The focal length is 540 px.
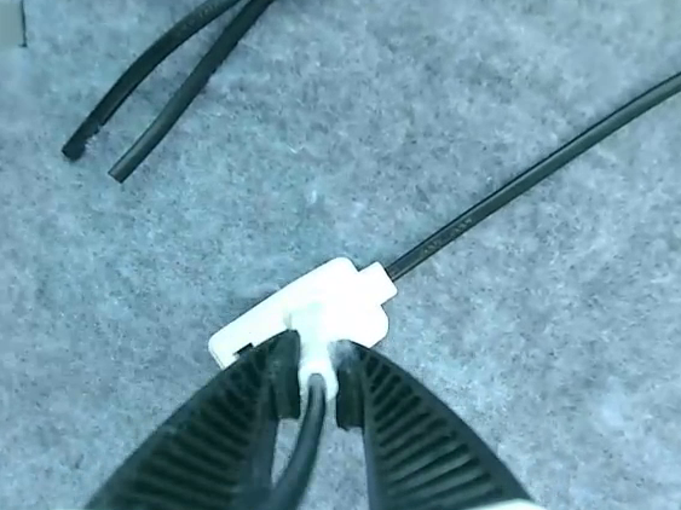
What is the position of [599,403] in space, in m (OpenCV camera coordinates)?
(0.082, 0.047, 0.171)

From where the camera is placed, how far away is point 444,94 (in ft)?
0.546

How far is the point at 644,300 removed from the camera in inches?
6.56

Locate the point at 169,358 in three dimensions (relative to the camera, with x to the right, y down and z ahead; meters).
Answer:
(-0.056, 0.034, 0.182)

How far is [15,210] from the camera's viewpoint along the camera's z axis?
0.595 feet

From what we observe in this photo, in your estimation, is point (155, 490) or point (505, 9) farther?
point (505, 9)

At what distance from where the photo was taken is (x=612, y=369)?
169mm

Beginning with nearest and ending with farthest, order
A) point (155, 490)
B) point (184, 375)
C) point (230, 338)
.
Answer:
point (155, 490) → point (230, 338) → point (184, 375)

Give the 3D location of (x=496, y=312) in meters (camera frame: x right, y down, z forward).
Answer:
(0.049, 0.018, 0.171)

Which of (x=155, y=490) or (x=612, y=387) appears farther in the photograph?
(x=612, y=387)

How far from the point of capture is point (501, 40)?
0.164 metres

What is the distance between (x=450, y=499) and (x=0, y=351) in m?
0.166

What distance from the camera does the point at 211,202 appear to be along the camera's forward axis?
0.577 ft

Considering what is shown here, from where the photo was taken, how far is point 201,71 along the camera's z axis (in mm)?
170

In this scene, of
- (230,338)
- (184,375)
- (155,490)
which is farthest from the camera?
(184,375)

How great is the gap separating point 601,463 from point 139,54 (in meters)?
0.196

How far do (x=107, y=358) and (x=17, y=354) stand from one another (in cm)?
3.0

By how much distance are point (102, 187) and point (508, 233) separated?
0.130 m

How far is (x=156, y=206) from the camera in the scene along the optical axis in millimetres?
177

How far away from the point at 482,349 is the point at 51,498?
15.3cm

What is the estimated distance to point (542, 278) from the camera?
0.554 ft

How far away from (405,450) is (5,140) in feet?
0.532
